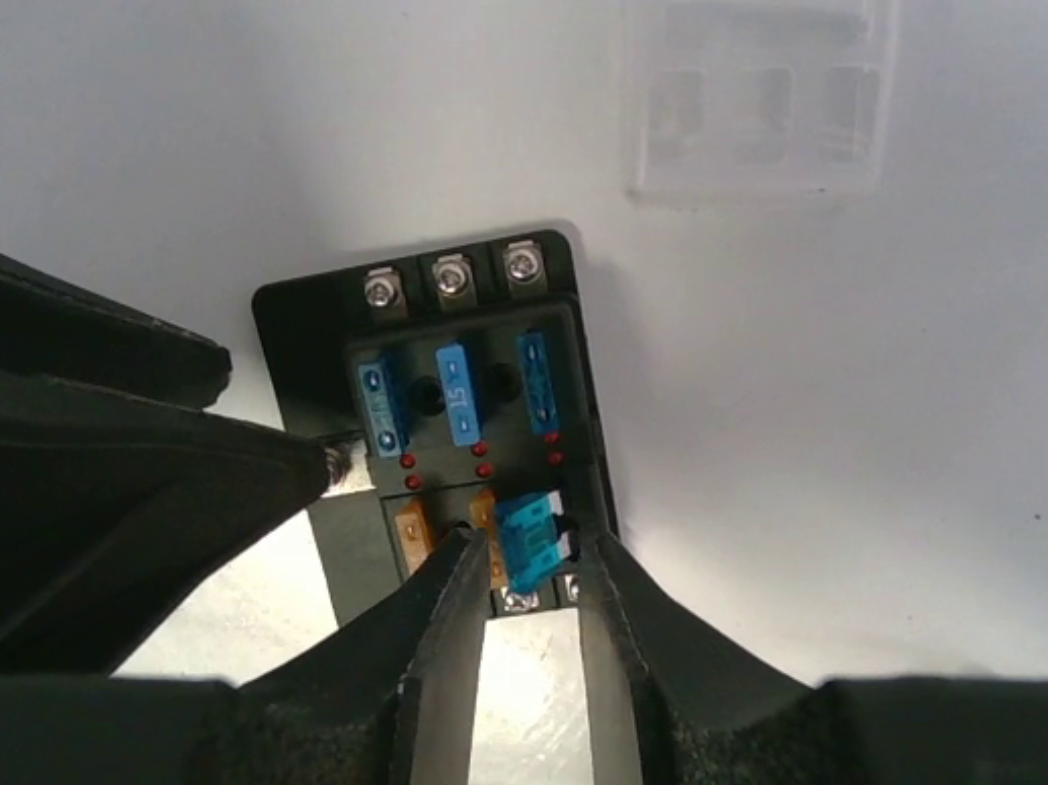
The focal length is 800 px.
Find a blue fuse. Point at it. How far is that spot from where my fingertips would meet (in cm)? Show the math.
Where the fingertips would meet: at (516, 548), depth ~ 14.9 cm
Blue fuse: at (453, 364), depth ~ 15.1 cm
Forward = object depth - fingertip depth = 15.1 - 14.9 = 0.2 cm
Right of the fingertips ~ -1.2 cm
Down from the fingertips ~ -3.5 cm
Straight-line distance = sqrt(forward**2 + right**2 + down**2) = sqrt(0.2**2 + (-1.2)**2 + (-3.5)**2) = 3.7 cm
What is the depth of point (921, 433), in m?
0.178
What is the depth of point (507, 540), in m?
0.159
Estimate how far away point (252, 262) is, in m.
0.176
